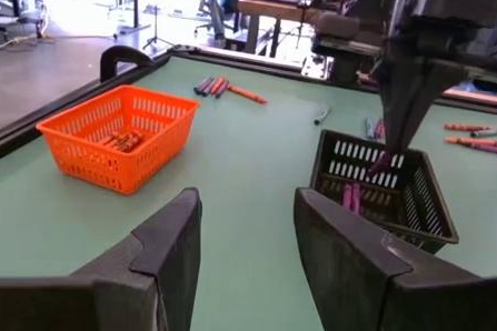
How much reach is still needed along the approach axis to get level with the black bin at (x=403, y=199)? Roughly is fine. Use a full sentence.
Answer: Along the tool axis, the black bin sits beyond the tool tip by 10 inches.
Relative to the hand, does the black bin fall on the left or right? Use a full sentence.
Answer: In this image, the black bin sits on the gripper's right.
